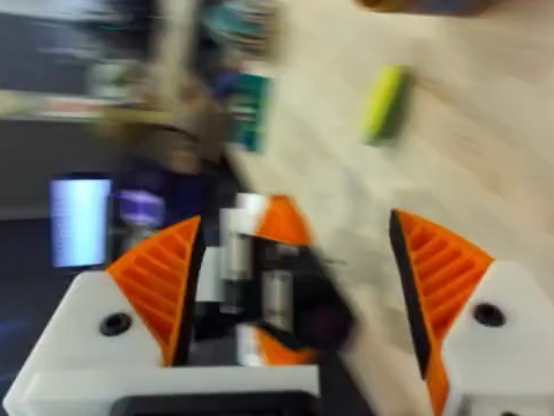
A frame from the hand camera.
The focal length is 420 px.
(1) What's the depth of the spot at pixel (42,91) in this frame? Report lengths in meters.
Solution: It's 2.999 m away.
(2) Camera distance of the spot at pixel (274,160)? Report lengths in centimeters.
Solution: Close to 83.2 cm.
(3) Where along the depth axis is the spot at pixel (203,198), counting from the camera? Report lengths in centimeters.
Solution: It's roughly 128.6 cm from the lens.
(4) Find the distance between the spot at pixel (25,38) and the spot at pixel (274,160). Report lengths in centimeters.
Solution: I'd say 283.0 cm.
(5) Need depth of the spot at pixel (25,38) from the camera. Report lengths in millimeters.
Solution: Approximately 2859 mm.
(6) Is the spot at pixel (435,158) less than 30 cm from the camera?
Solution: Nope.
